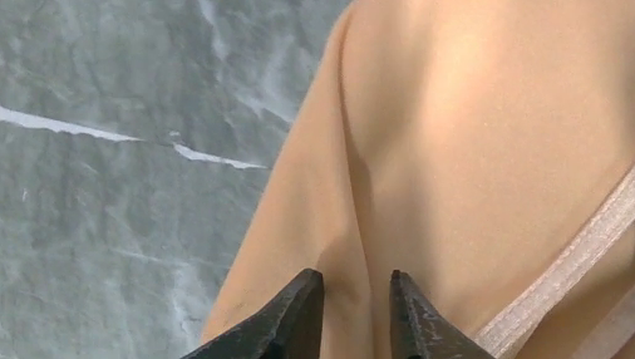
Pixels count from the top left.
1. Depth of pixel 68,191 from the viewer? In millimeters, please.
The depth is 182 mm.
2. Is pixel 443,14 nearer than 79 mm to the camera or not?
nope
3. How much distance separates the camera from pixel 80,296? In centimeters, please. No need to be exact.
It's roughly 19 cm from the lens.
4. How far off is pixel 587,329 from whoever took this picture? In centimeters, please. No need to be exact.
About 13 cm.
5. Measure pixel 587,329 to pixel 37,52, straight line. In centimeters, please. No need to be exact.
The distance is about 18 cm.
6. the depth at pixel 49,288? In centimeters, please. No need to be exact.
Somewhere near 19 cm.
